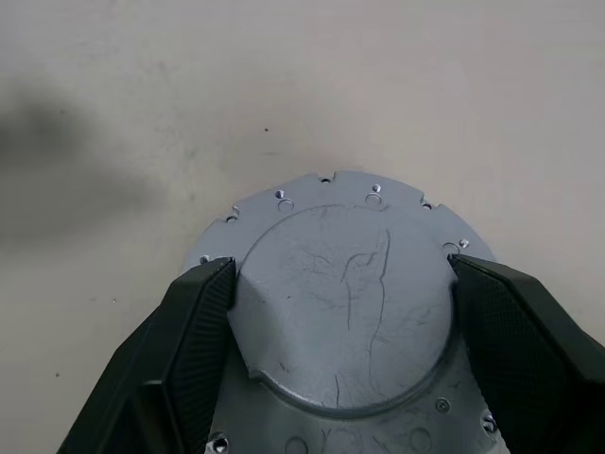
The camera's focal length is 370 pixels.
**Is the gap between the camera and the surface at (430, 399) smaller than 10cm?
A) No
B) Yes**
B

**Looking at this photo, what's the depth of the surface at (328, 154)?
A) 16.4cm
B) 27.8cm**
A

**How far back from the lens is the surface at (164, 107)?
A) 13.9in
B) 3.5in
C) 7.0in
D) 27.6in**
C

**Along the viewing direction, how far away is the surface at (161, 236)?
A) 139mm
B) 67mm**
A

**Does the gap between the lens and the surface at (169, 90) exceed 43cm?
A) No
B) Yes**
A

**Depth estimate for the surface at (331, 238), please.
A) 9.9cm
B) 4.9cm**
A

